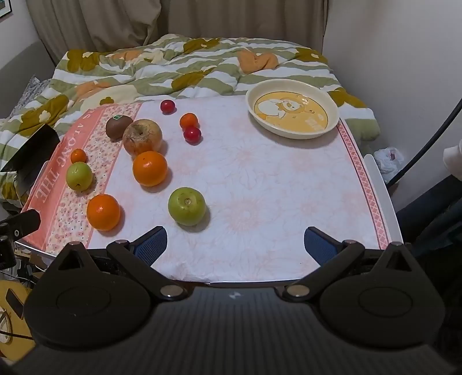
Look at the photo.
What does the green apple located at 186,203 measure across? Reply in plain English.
It's about 2.0 in across.
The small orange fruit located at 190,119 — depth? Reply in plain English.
15.5 in from the camera.
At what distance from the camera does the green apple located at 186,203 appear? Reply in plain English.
The green apple located at 186,203 sits about 10.7 in away.
